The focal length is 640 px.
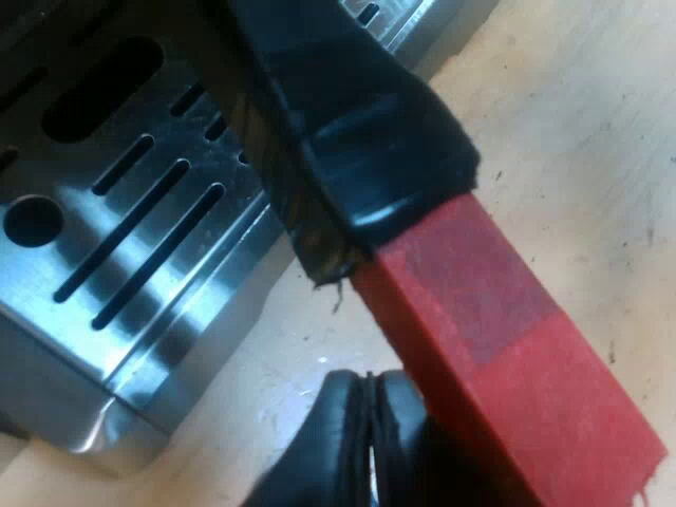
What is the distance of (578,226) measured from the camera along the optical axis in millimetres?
335

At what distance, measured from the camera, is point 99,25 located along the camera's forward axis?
25.2cm

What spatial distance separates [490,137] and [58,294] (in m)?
0.229

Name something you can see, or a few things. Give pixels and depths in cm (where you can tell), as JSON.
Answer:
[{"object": "dark plastic handle", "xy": [359, 127]}, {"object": "pale wooden table", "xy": [570, 116], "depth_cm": 35.9}]

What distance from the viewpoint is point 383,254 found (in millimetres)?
82

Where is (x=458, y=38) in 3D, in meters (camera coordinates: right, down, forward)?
(0.062, -0.128, 0.355)

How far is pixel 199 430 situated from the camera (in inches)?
10.28

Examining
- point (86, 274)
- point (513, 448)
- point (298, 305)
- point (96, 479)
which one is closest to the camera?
point (513, 448)

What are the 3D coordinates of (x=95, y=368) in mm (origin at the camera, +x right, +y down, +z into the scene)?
(-81, 32, 208)

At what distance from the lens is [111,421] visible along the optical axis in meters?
0.208

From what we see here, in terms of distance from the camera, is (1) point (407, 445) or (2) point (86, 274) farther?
(2) point (86, 274)

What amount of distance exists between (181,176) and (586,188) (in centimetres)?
21.7

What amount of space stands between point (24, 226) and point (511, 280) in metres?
0.190

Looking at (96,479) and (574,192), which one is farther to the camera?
(574,192)

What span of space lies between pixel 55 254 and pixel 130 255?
2.4 cm

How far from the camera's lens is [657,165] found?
1.179ft

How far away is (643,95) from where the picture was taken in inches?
14.76

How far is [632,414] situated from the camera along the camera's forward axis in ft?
0.268
